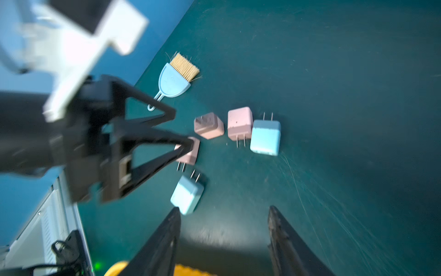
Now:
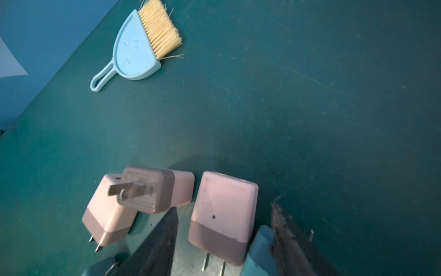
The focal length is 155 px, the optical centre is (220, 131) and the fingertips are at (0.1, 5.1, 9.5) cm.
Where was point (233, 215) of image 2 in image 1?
[243, 117]
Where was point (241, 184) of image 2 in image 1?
[243, 108]
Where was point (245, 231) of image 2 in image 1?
[249, 120]
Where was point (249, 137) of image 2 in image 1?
[243, 97]
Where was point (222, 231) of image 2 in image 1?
[241, 124]
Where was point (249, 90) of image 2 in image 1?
[238, 80]
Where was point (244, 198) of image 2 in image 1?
[246, 111]
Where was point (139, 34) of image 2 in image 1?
[173, 73]
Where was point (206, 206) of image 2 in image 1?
[232, 120]
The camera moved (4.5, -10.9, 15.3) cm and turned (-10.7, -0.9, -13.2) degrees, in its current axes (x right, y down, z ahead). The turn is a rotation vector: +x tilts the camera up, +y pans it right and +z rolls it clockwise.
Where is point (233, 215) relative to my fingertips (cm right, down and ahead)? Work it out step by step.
In image 1: (243, 117)
Lens distortion: small
Corrected for the turn = (243, 117) rotated by (10.7, 0.9, 13.2) degrees = (252, 93)
Parallax in y = 93 - 215 = -122 px
Pixels from centre = 93 - 131 = -38 px
Depth = (focal length × move down - pixels from centre × move ahead) / parallax = (155 × (-10.9) - (-38) × 15.3) / (-122) = (-1689.5 - (-581.4)) / (-122) = -1108.1 / (-122) = 9.1 cm
Right of the camera ≈ 0.8 cm
Down from the camera ≈ 4.6 cm
From the fingertips = (right, down, depth) - fingertips = (0.8, 4.6, 9.1) - (0.1, 5.1, 9.5) = (0.7, -0.5, -0.4) cm
Between the fingers? yes
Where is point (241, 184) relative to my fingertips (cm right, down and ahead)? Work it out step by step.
In image 1: (243, 108)
Lens distortion: small
Corrected for the turn = (243, 108) rotated by (10.7, 0.9, 13.2) degrees = (255, 84)
Parallax in y = 84 - 184 = -100 px
Pixels from centre = 84 - 131 = -47 px
Depth = (focal length × move down - pixels from centre × move ahead) / parallax = (155 × (-10.9) - (-47) × 15.3) / (-100) = (-1689.5 - (-719.1)) / (-100) = -970.4 / (-100) = 9.7 cm
Right of the camera ≈ 1.4 cm
Down from the camera ≈ 3.1 cm
From the fingertips = (right, down, depth) - fingertips = (1.4, 3.1, 9.7) - (0.1, 5.1, 9.5) = (1.3, -2.0, 0.2) cm
Between the fingers? maybe
